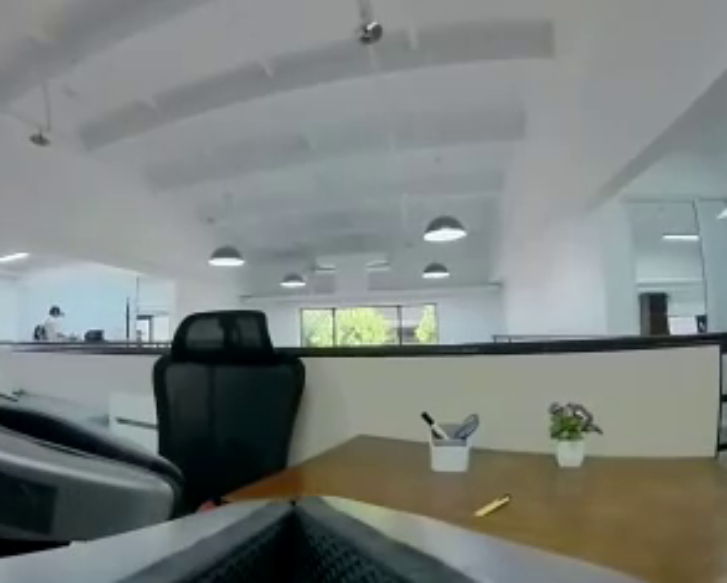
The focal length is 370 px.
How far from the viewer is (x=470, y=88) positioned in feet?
12.70

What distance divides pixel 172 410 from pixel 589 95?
3696mm

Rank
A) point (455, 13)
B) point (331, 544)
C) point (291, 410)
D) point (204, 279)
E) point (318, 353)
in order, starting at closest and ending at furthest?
1. point (331, 544)
2. point (291, 410)
3. point (318, 353)
4. point (455, 13)
5. point (204, 279)

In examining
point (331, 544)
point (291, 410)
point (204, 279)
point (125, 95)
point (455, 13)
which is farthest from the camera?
point (204, 279)

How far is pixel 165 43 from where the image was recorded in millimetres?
2759

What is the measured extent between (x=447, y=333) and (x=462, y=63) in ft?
13.91

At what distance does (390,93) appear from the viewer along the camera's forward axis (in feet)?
12.77

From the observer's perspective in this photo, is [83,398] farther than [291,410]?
Yes

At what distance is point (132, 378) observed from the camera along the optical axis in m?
1.25

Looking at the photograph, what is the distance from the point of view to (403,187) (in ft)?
18.57

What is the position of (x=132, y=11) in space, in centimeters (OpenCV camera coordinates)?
(-173.7, -228.6, 224.8)

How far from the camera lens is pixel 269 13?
8.857 feet

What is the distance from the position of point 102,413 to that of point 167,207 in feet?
16.98

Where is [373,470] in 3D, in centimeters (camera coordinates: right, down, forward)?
(3.2, 43.1, 85.5)

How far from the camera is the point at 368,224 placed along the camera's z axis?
21.382 feet

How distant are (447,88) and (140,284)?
534.7cm

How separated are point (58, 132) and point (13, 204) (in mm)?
1150

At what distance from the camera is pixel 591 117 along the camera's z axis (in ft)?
9.40

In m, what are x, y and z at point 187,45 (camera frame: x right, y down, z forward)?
(-1.533, -2.292, 2.864)

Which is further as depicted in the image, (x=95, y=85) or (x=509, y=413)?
(x=95, y=85)

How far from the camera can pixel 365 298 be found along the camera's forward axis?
6.62m

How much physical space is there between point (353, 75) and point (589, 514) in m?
3.94
